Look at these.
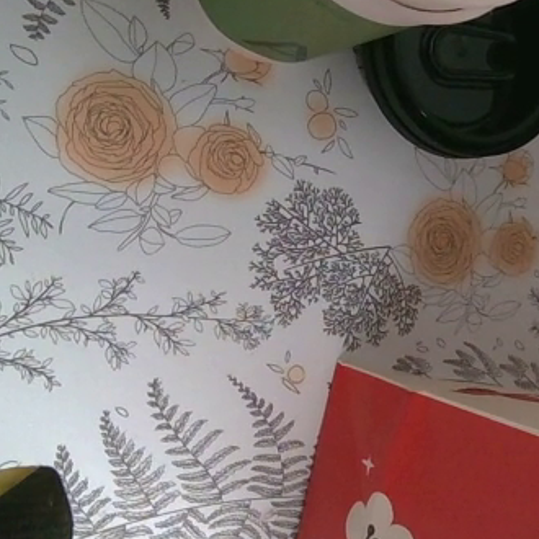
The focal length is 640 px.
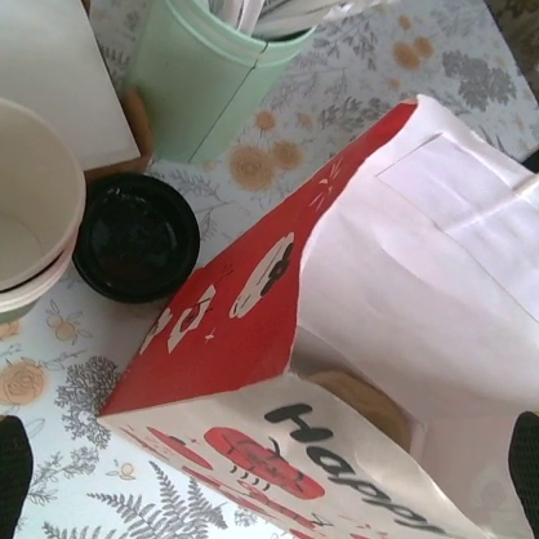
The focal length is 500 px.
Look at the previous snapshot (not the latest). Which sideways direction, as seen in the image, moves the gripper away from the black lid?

Left

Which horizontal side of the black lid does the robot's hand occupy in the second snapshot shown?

Right

